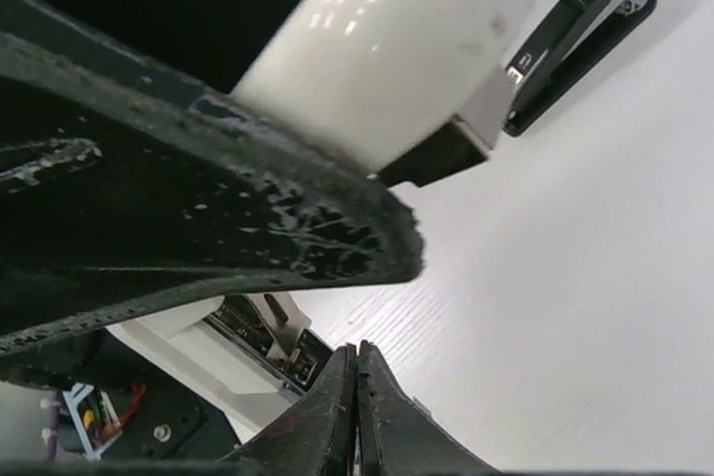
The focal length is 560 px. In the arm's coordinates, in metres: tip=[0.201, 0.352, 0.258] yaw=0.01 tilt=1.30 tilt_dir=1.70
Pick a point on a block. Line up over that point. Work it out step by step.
Block: pixel (392, 43)
Where the gripper would land: (358, 356)
Gap right in the image ≈ 0.046 m
Gap up in the image ≈ -0.001 m
Image right, in the arm's axes = (cos(yaw), sin(yaw)) = (cos(0.01), sin(0.01)) = (1.000, 0.010)
Image up, in the arm's axes = (-sin(yaw), cos(yaw)) = (-0.010, 1.000)
Move = gap right × image right + gap up × image up = 0.046 × (1.000, 0.010) + (-0.001) × (-0.010, 1.000) = (0.046, -0.001) m
Goal = tip + move = (0.201, 0.352) + (0.046, -0.001) = (0.247, 0.351) m
Length of the move = √(0.046² + (-0.001)²) = 0.046 m
Lined up already (within 0.02 m)? 0.046 ≥ 0.02, so no
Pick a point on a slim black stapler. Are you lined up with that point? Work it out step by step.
Slim black stapler: pixel (583, 13)
Where the gripper would land: (358, 356)
Gap right in the image ≈ 0.088 m
Gap up in the image ≈ 0.275 m
Image right, in the arm's axes = (cos(yaw), sin(yaw)) = (cos(0.01), sin(0.01)) = (1.000, 0.010)
Image up, in the arm's axes = (-sin(yaw), cos(yaw)) = (-0.010, 1.000)
Move = gap right × image right + gap up × image up = 0.088 × (1.000, 0.010) + 0.275 × (-0.010, 1.000) = (0.085, 0.276) m
Goal = tip + move = (0.201, 0.352) + (0.085, 0.276) = (0.286, 0.628) m
Length of the move = √(0.085² + 0.276²) = 0.289 m
Lined up (within 0.02 m)? 0.289 ≥ 0.02, so no
